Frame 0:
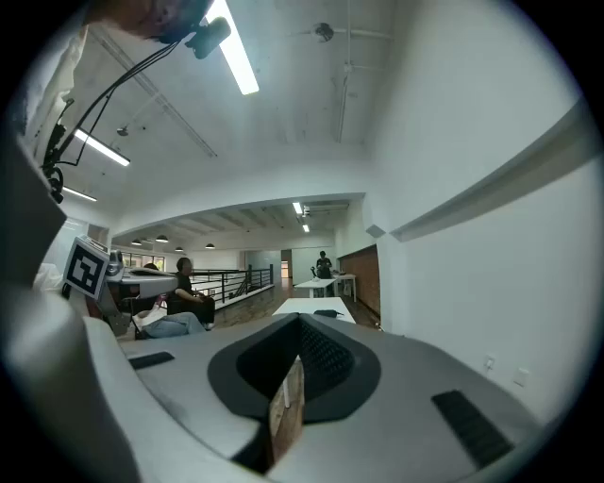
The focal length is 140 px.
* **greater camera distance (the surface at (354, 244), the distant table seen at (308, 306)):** The surface at (354, 244).
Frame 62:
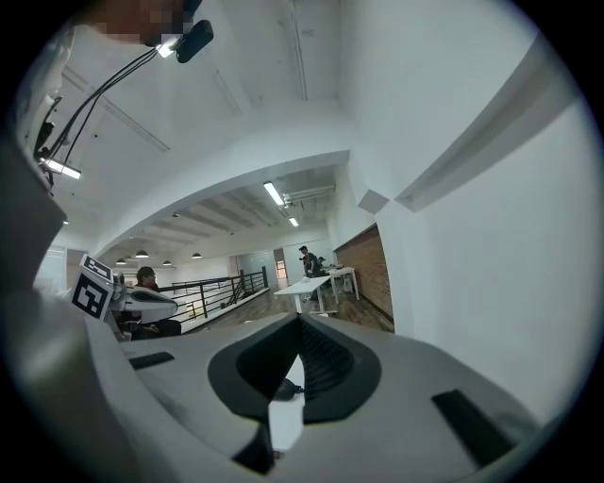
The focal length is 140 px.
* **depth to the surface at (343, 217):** 10.0 feet.
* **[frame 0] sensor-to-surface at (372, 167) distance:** 6.1 feet.
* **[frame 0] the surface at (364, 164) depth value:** 6.4 feet.
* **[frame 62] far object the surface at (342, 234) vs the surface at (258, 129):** The surface at (342, 234).
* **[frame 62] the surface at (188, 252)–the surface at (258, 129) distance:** 19.0 feet.
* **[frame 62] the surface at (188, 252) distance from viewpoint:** 16.2 feet.
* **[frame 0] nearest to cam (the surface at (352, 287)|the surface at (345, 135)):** The surface at (345, 135).
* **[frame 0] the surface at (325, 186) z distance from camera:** 6.4 feet.
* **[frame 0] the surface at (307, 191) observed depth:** 6.5 feet.
